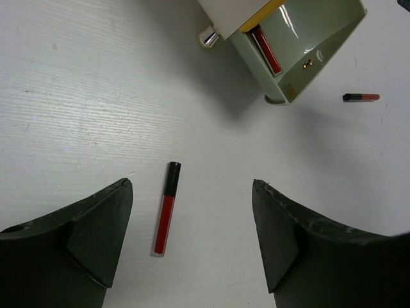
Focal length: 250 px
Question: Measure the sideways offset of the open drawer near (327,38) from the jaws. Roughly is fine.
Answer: right 7 inches

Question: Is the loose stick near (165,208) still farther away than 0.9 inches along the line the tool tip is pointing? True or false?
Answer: true

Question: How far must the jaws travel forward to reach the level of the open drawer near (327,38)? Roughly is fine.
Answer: 11 inches

